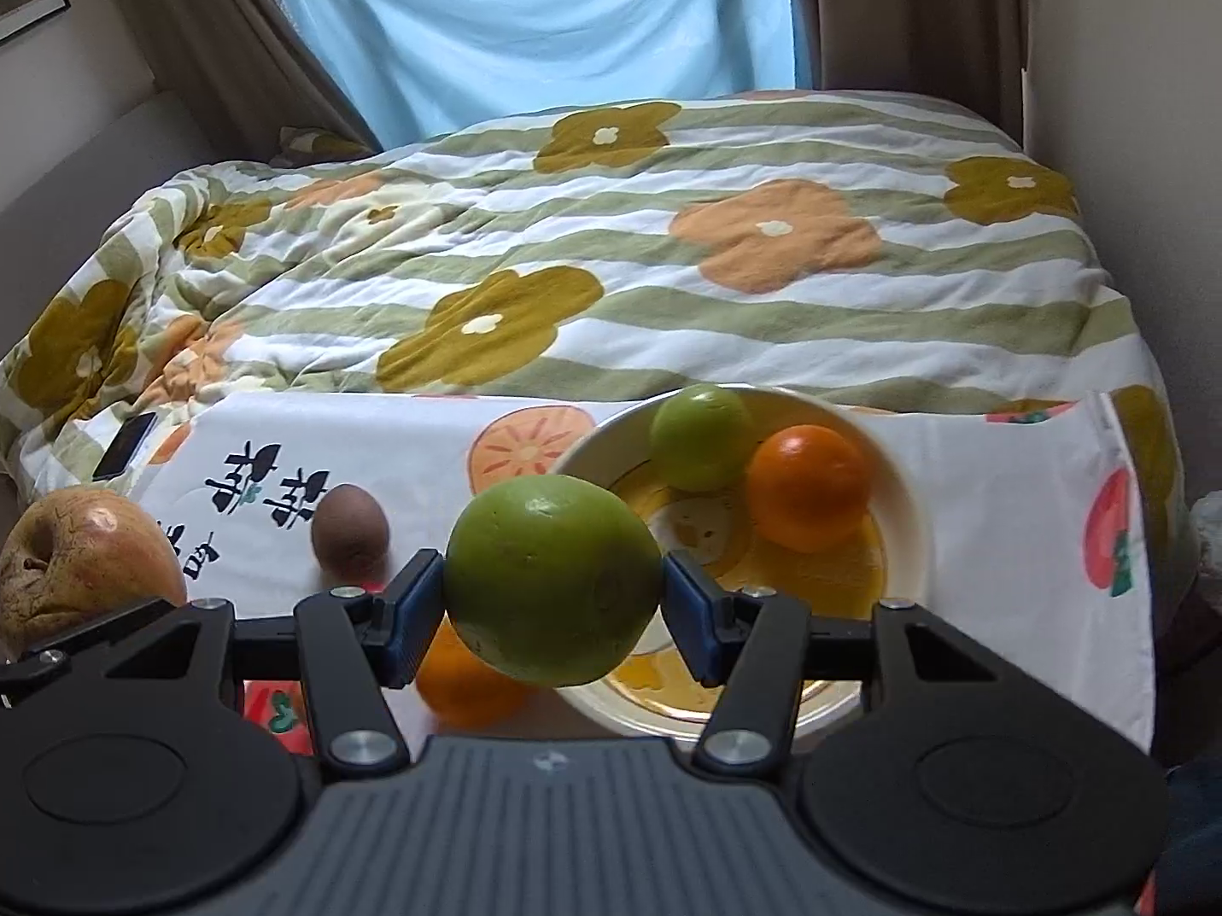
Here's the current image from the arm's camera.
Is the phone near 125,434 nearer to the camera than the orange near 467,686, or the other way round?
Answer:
The orange
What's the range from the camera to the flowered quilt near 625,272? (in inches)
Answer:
32 in
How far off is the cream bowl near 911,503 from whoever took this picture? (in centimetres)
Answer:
26 cm
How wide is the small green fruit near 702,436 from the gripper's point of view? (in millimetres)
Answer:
52 mm
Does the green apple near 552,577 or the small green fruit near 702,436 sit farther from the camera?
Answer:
The small green fruit
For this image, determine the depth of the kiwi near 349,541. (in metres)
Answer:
0.34 m
